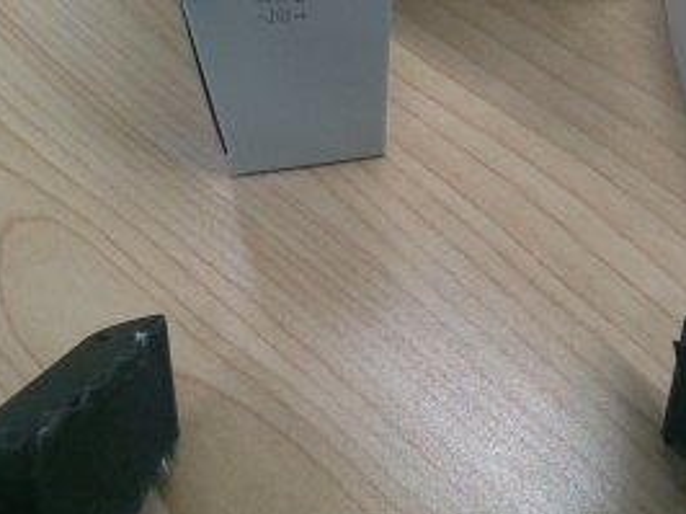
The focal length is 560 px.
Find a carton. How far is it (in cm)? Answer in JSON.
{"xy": [295, 78], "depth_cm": 11.0}
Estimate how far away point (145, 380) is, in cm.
7.7
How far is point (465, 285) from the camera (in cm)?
11.4
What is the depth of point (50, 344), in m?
0.108
